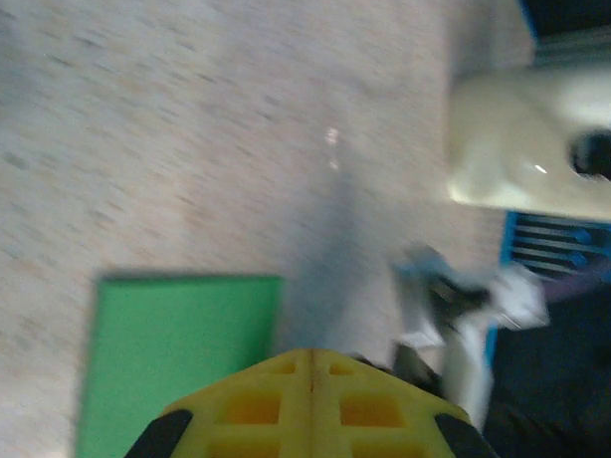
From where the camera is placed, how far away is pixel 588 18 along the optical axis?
0.536 metres

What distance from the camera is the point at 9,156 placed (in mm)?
112

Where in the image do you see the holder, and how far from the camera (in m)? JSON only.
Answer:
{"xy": [525, 139], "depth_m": 0.317}

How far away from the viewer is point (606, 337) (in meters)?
0.540

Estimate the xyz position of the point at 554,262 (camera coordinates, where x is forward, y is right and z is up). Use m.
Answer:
(0.605, 0.394, -0.053)

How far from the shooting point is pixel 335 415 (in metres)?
0.062

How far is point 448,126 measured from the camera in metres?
0.355

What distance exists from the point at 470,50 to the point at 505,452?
35.1 centimetres

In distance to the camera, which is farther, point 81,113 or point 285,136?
point 285,136

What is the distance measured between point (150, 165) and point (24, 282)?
0.056m

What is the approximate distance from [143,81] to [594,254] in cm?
66.6

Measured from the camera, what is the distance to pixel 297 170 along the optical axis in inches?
8.18

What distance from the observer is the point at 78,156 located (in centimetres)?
12.6

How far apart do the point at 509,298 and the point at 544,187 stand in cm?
22.0

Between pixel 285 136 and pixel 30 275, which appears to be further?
pixel 285 136

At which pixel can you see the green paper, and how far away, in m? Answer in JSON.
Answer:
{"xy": [178, 368], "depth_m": 0.167}

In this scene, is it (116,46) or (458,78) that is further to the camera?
(458,78)

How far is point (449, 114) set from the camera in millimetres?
352

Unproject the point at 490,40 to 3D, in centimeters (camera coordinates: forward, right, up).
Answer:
(41.6, 20.1, 20.5)
